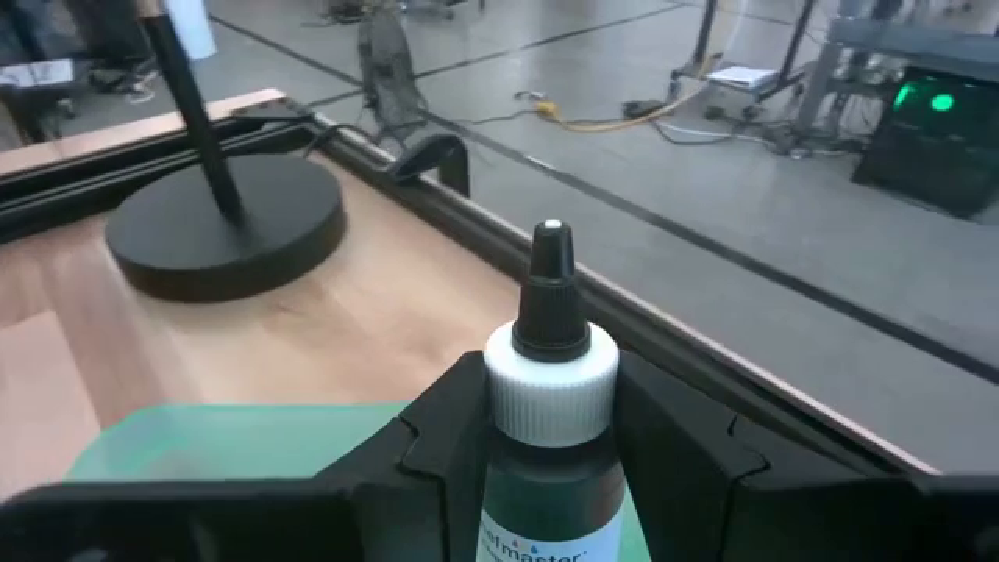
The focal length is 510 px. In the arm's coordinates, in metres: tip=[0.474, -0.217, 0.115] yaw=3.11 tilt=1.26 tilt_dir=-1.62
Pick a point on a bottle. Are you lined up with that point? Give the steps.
Bottle: at (553, 500)
Going straight down, the gripper lands at: (549, 370)
Offset right in the image ≈ 0.000 m
Offset up in the image ≈ -0.024 m
Image right, in the arm's axes = (cos(yaw), sin(yaw)) = (cos(3.11), sin(3.11)) = (-1.000, 0.032)
Image up, in the arm's axes = (-sin(yaw), cos(yaw)) = (-0.032, -1.000)
Move = offset right * image right + offset up * image up = 0.000 * (-1.000, 0.032) + (-0.024) * (-0.032, -1.000) = (0.001, 0.024) m
Target = tip + move = (0.474, -0.217) + (0.001, 0.024) = (0.475, -0.193) m
Length of the move = sqrt(0.001^2 + 0.024^2) = 0.024 m
Lined up (within 0.02 m)? 0.024 >= 0.02, so no
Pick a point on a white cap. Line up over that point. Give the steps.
White cap: at (553, 397)
Going straight down, the gripper lands at: (549, 370)
Offset right in the image ≈ -0.002 m
Offset up in the image ≈ -0.015 m
Image right, in the arm's axes = (cos(yaw), sin(yaw)) = (cos(3.11), sin(3.11)) = (-1.000, 0.032)
Image up, in the arm's axes = (-sin(yaw), cos(yaw)) = (-0.032, -1.000)
Move = offset right * image right + offset up * image up = -0.002 * (-1.000, 0.032) + (-0.015) * (-0.032, -1.000) = (0.002, 0.015) m
Target = tip + move = (0.474, -0.217) + (0.002, 0.015) = (0.476, -0.202) m
Length of the move = sqrt(0.002^2 + 0.015^2) = 0.015 m
Lined up to begin with (within 0.02 m)? 0.015 < 0.02, so yes
